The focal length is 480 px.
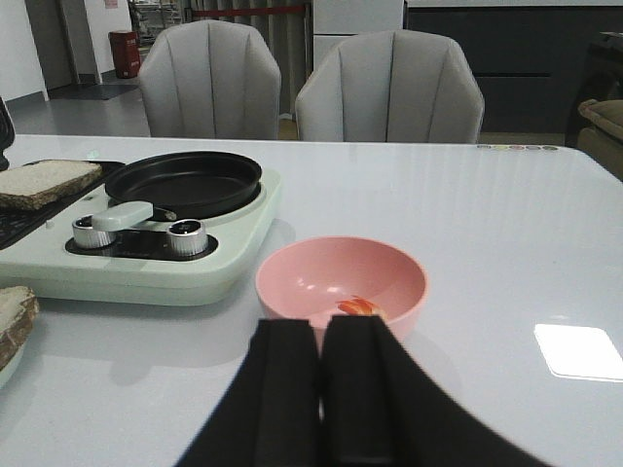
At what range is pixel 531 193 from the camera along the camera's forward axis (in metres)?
0.667

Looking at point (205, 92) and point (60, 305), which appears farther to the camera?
point (205, 92)

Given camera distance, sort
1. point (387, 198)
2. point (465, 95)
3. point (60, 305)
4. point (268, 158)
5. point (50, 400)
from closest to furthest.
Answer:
1. point (50, 400)
2. point (60, 305)
3. point (387, 198)
4. point (268, 158)
5. point (465, 95)

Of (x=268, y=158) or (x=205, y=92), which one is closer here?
(x=268, y=158)

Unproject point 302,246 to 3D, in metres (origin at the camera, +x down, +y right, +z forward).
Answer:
(0.021, -0.006, 0.416)

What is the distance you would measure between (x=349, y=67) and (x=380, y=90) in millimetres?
103

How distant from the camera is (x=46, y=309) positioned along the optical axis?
429mm

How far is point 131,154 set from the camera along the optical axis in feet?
2.806

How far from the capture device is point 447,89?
1.209 meters

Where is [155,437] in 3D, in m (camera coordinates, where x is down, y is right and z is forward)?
(0.138, -0.098, 0.309)

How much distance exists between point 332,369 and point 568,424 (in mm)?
292

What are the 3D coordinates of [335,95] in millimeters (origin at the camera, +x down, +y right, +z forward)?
(-339, 71, 1284)

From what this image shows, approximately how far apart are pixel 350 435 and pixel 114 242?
38.2 cm

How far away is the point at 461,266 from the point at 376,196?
7.91 inches

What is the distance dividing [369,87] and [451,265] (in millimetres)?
901

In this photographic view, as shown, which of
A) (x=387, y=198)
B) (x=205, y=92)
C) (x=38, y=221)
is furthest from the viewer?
(x=205, y=92)

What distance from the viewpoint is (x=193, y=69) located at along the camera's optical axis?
5.642 ft

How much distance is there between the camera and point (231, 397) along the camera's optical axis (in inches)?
3.28

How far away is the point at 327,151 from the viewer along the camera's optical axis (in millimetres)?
860

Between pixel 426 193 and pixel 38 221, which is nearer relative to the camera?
pixel 38 221

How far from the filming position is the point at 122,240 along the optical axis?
42.0 centimetres

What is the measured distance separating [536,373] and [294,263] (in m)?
0.203

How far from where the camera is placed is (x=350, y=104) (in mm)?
1303
